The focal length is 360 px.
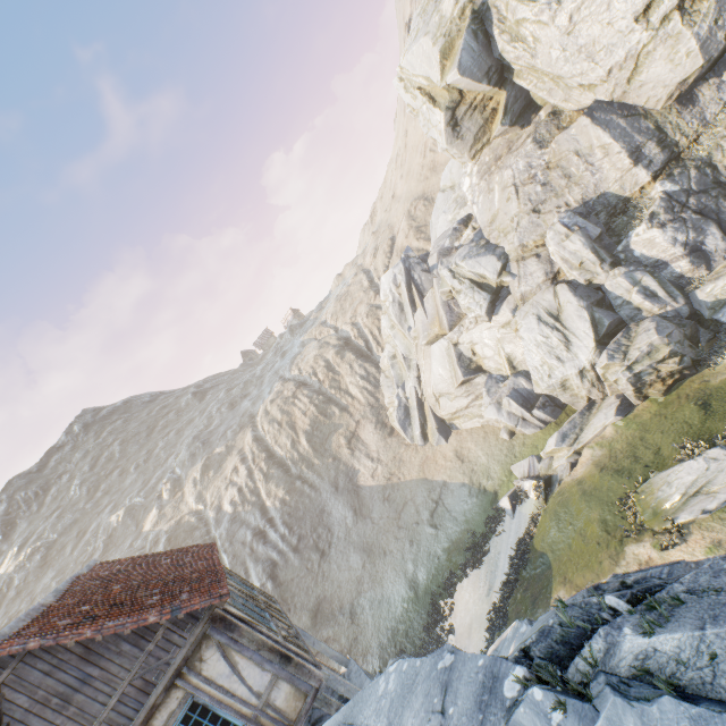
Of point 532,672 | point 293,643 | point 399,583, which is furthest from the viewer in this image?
point 399,583

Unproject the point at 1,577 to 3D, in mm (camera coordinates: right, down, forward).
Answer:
(-63296, 37659, 63594)

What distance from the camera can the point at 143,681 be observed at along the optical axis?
693 cm

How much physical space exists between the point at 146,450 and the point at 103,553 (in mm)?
28122

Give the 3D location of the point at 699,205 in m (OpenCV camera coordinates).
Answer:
(15.26, -7.13, 16.47)

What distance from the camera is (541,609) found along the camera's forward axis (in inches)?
576

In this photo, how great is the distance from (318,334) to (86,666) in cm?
5302

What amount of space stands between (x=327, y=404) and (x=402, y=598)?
2308cm

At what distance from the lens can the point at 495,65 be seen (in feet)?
70.0

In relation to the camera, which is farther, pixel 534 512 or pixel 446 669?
pixel 534 512

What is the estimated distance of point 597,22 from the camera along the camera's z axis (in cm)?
1655

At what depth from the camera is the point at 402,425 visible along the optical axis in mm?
32469

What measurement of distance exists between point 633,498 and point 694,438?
3081 mm

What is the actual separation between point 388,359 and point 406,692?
104ft

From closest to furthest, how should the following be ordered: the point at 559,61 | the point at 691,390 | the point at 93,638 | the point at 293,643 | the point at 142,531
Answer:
the point at 93,638 → the point at 293,643 → the point at 691,390 → the point at 559,61 → the point at 142,531

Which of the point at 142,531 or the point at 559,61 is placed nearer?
the point at 559,61

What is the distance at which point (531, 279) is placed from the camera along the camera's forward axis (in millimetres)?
22422

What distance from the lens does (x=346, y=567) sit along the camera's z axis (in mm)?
27500

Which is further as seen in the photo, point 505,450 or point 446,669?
point 505,450

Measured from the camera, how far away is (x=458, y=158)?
2758 centimetres

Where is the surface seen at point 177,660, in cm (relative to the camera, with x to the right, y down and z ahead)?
(-366, 588, 717)

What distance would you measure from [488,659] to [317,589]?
26678 mm

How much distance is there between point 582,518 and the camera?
50.2ft
